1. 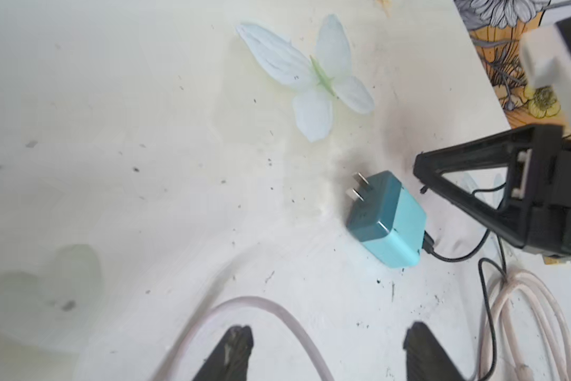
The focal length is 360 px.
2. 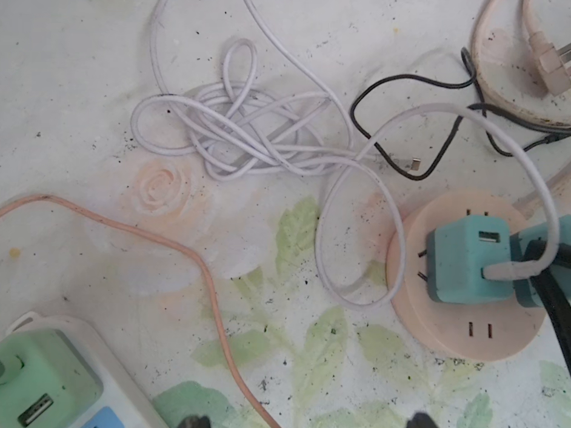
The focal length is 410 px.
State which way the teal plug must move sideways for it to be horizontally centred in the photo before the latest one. left
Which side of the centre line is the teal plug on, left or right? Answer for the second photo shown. right
